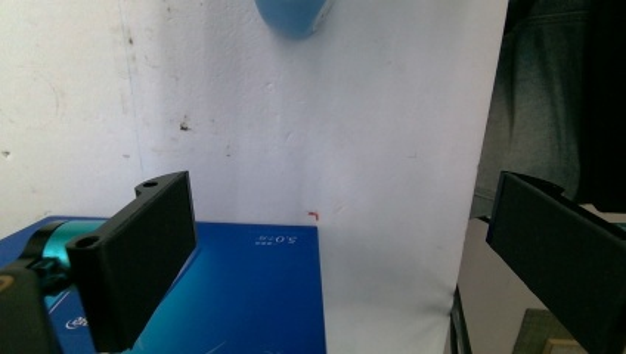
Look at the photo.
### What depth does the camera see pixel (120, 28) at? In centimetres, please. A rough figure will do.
24

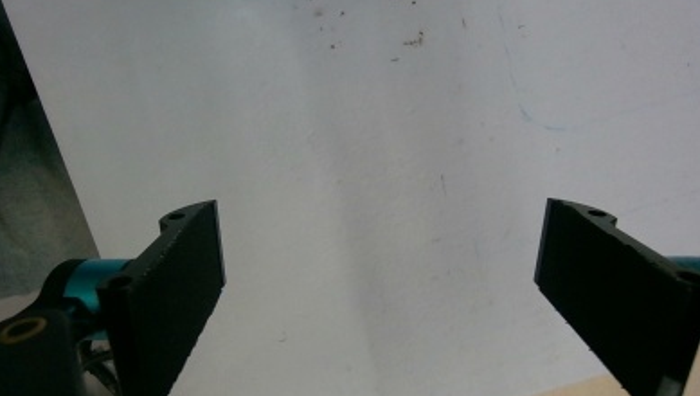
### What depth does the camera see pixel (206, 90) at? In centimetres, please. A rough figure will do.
25

